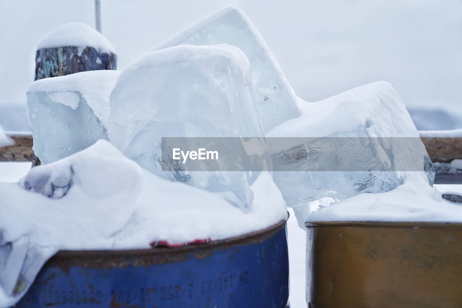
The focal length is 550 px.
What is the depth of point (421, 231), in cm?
133.9
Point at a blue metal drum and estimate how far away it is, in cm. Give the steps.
Location: (169, 276)
Edges: (29, 289), (288, 267)
Apparent span = sqrt((288 - 29)**2 + (289 - 267)**2) = 260 px
Actual span ~ 52.8 cm
Distance = focal length * actual span / apparent span = 550 * 52.8 / 260 = 111.7 cm
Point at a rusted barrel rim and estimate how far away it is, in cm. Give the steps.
Location: (175, 250)
Edges: (53, 259), (284, 224)
Apparent span = sqrt((284 - 53)**2 + (259 - 224)**2) = 234 px
Actual span ~ 48.1 cm
Distance = focal length * actual span / apparent span = 550 * 48.1 / 234 = 113.1 cm
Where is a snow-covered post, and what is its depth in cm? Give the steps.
Location: (73, 51)
Edges: (35, 57), (112, 47)
Apparent span = sqrt((112 - 35)**2 + (57 - 47)**2) = 78 px
Actual span ~ 29.9 cm
Distance = focal length * actual span / apparent span = 550 * 29.9 / 78 = 210.8 cm
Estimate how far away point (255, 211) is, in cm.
130.1
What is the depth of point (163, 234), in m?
1.118
